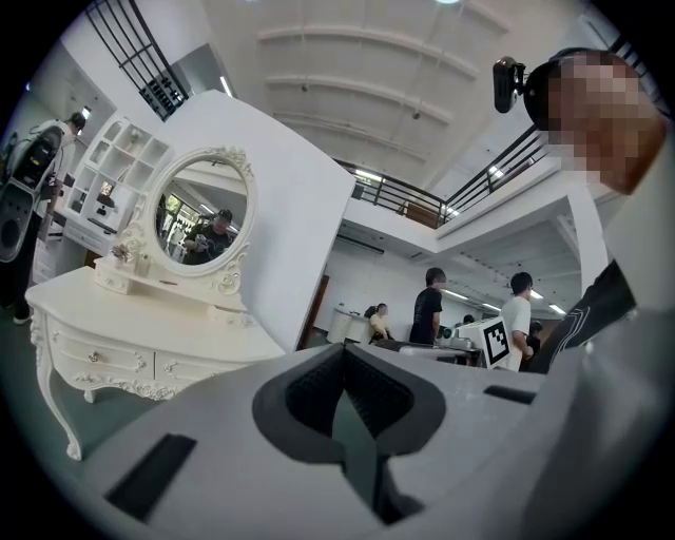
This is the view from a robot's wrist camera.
proximity winner the spot at (x=322, y=231) vs the spot at (x=380, y=334): The spot at (x=322, y=231)
relative depth the spot at (x=285, y=192) wrt the spot at (x=245, y=198): 0.36 m
range to the spot at (x=377, y=324): 3.13 m
camera range to the spot at (x=477, y=270): 3.11 m
